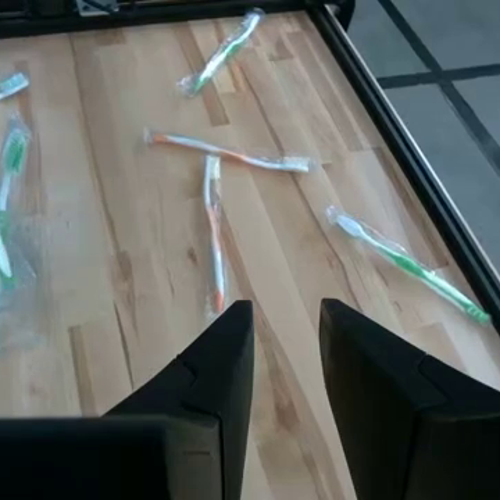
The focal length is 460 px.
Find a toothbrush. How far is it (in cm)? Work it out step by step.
Location: (395, 254)
Edges: (328, 209), (489, 318)
Size in pixels = √((489 - 328)² + (318 - 209)²) = 194 px
Actual size ≈ 19.9 cm
Depth = focal length · actual size / size in pixels = 460 · 19.9 / 194 = 47.2 cm
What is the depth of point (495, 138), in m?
1.840
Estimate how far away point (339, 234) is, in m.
0.496
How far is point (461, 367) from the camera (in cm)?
43.8
